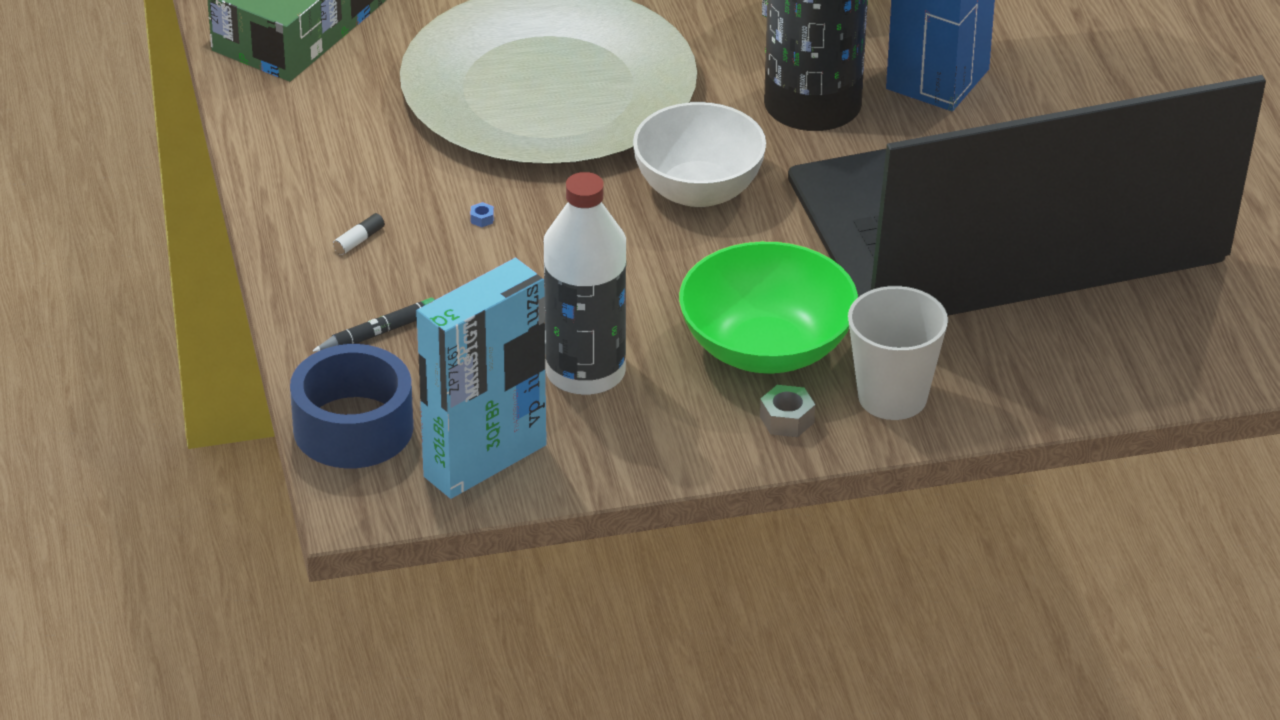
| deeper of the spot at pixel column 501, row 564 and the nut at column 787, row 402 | The spot at pixel column 501, row 564 |
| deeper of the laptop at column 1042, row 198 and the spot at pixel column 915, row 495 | The spot at pixel column 915, row 495 |
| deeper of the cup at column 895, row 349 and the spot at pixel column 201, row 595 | The spot at pixel column 201, row 595 |
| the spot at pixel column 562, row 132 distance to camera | 3.4 m |
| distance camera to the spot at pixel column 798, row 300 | 3.2 m |
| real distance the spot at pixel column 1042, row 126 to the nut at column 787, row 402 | 0.3 m |
